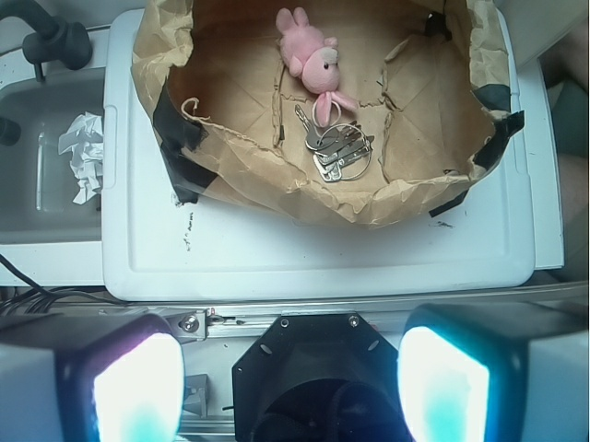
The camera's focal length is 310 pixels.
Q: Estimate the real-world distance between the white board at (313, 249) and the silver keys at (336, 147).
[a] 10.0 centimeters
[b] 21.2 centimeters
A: a
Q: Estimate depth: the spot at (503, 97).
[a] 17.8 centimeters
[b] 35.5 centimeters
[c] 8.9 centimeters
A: a
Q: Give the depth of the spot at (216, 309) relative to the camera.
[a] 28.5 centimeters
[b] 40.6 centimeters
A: a
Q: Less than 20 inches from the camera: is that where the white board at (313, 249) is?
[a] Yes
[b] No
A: a
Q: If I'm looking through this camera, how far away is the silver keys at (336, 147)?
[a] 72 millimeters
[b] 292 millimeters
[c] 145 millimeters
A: b
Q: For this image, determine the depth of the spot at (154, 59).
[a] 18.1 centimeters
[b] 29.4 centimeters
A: a
